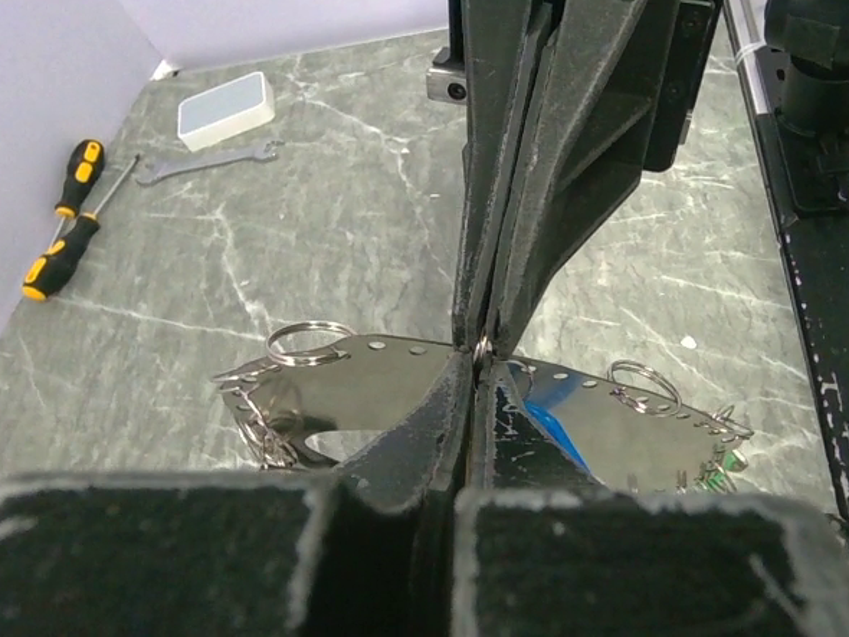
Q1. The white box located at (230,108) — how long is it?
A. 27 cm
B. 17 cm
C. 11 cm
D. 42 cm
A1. C.

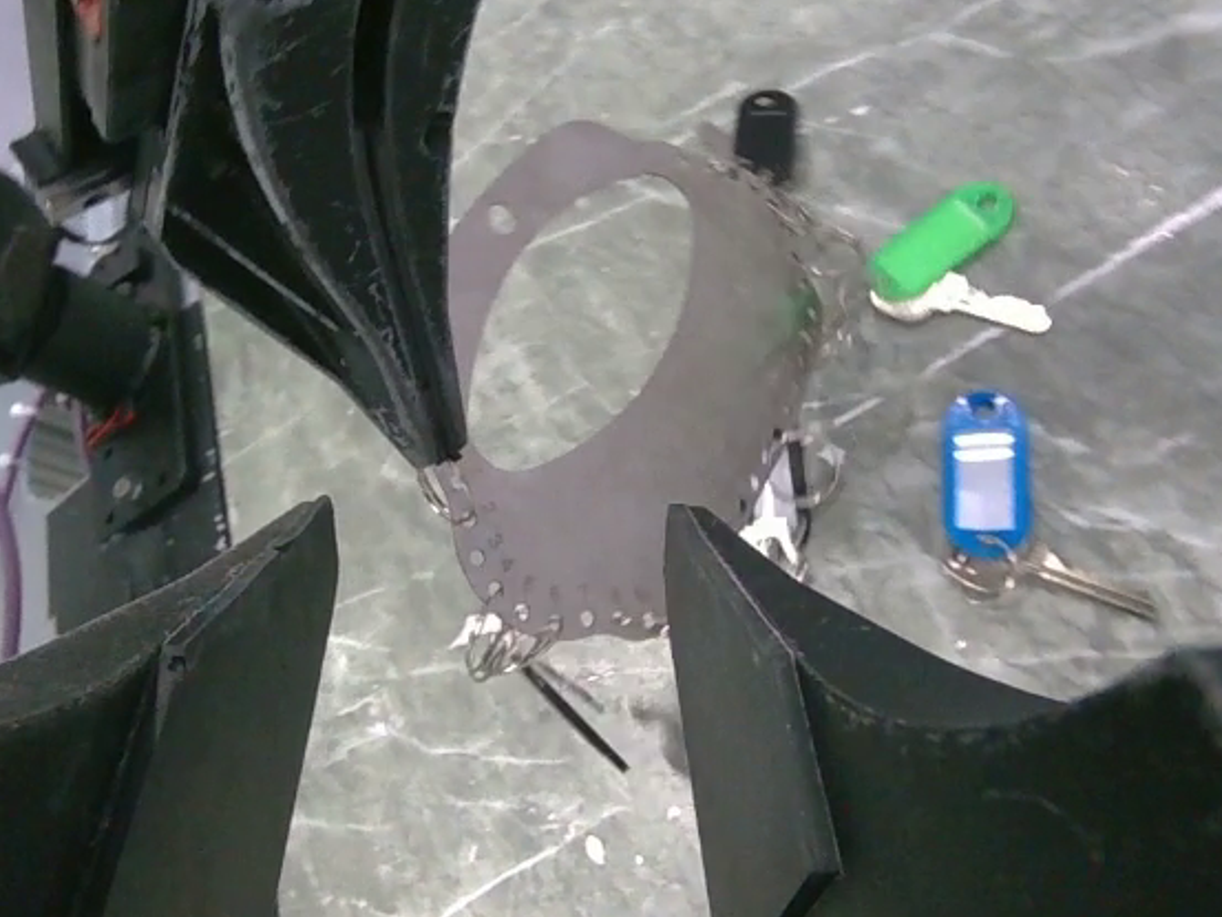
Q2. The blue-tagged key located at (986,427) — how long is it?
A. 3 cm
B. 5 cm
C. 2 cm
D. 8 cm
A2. B.

